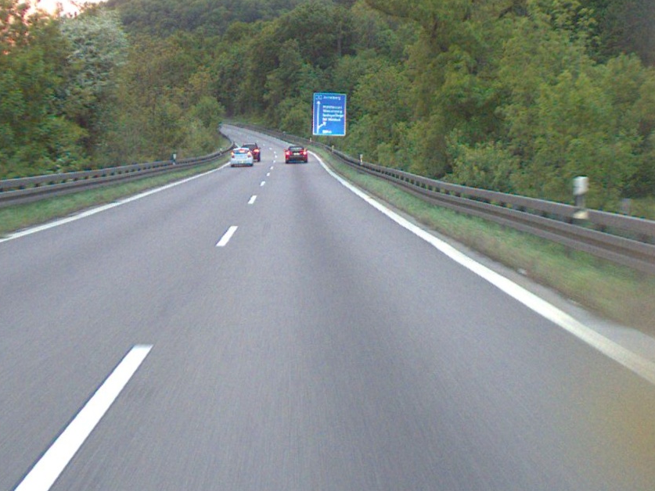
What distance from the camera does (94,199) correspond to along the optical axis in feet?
126

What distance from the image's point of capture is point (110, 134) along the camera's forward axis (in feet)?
224

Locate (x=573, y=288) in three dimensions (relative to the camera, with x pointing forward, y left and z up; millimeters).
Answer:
(15086, -2916, -492)

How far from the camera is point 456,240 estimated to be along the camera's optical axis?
24.3 meters

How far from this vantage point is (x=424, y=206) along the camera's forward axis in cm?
3422

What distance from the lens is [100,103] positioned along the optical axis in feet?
198

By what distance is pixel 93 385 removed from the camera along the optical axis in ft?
28.4

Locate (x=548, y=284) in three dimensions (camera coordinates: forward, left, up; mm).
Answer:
(16364, -2857, -471)

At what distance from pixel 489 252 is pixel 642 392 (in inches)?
494

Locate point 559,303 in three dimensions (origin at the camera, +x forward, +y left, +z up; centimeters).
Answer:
(1433, -262, -62)

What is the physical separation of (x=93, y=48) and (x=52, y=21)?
9.43 feet

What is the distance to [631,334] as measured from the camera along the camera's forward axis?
1194 cm

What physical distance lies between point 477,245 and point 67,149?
32628 mm

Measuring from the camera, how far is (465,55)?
7443 cm

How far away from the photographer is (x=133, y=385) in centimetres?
870
